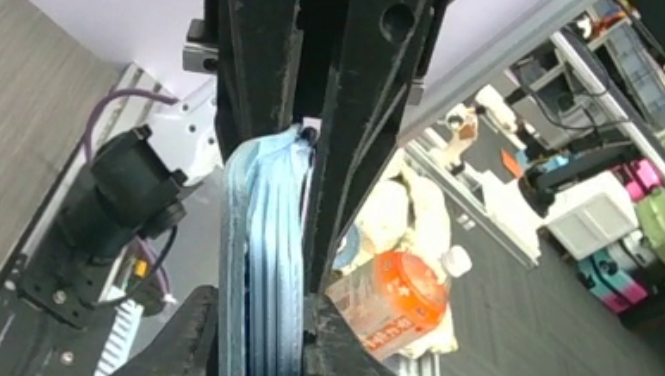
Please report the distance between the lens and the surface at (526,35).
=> ~864 millimetres.
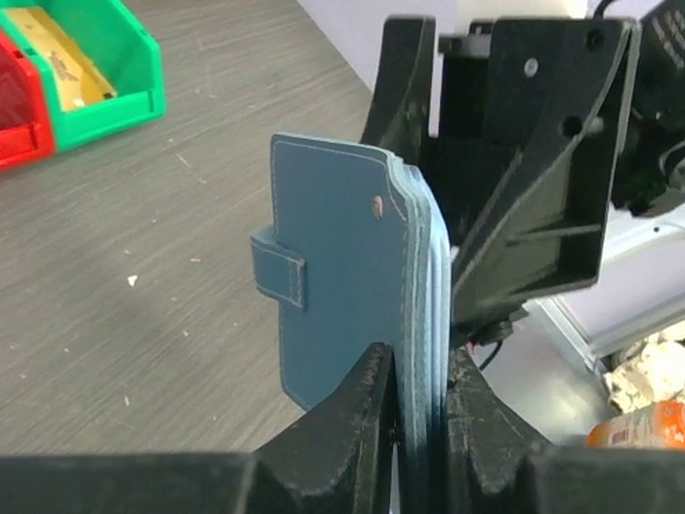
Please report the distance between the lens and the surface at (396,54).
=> ~257 millimetres.
